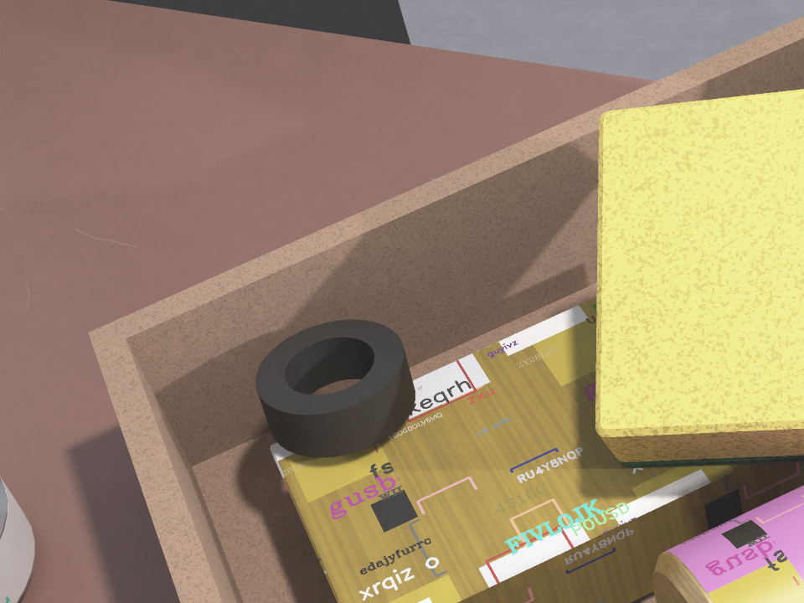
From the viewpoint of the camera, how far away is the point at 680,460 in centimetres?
50.8

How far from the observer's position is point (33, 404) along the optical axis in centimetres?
67.4

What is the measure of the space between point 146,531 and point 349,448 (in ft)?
0.350

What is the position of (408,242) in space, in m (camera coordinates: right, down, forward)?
(0.002, -0.022, 0.593)

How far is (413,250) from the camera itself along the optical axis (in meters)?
0.596

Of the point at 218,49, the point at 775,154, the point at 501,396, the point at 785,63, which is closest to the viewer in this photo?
the point at 775,154

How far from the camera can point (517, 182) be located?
594mm

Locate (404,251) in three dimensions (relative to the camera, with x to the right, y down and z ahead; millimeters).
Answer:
(1, -18, 595)

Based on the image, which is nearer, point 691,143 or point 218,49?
point 691,143

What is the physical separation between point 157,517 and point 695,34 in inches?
73.72

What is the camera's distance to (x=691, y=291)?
0.494 metres

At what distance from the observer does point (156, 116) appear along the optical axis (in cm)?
80.2

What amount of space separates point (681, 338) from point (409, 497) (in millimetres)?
107

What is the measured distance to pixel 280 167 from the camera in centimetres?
74.8

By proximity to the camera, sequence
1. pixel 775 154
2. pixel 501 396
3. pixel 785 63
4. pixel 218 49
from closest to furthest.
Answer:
pixel 775 154 < pixel 501 396 < pixel 785 63 < pixel 218 49

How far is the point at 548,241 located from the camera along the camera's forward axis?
617mm

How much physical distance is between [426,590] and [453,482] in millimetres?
44

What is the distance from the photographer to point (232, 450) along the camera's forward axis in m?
0.623

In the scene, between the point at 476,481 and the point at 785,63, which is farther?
the point at 785,63

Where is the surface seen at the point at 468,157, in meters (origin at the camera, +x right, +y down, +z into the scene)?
(0.030, -0.064, 0.720)

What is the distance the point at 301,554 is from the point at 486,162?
0.157 meters

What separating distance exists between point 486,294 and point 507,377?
0.067m
